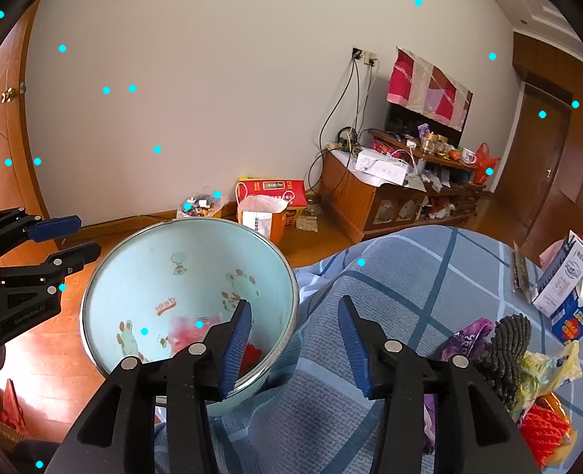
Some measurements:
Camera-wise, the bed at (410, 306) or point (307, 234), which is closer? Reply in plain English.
The closer one is the bed at (410, 306).
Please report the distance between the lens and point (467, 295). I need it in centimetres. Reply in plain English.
It's roughly 21.6 centimeters from the lens.
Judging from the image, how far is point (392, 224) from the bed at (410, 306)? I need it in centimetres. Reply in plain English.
118.5 centimeters or so.
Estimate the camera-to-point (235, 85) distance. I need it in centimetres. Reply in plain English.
97.3 centimeters.
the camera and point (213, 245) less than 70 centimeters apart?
Yep
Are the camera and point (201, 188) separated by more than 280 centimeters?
Nope
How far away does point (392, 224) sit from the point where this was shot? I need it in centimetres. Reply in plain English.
The camera is 127.4 centimeters from point (392, 224).
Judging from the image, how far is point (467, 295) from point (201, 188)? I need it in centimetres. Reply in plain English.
I'd say 128.3 centimeters.
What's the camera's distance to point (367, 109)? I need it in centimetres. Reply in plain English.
About 127.0 centimeters from the camera.
